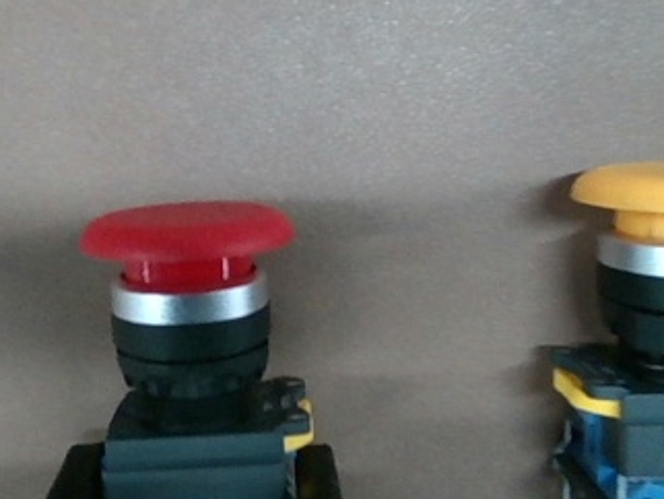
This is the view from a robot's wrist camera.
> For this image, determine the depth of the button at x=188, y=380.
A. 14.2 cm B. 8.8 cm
A
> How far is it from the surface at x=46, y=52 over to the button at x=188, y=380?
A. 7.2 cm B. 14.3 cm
A
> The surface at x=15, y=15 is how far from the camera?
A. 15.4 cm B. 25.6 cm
A
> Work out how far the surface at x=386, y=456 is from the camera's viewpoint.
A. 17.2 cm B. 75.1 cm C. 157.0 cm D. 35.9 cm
A
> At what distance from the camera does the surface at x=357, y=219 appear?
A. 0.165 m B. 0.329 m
A
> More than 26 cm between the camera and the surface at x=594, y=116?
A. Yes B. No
B
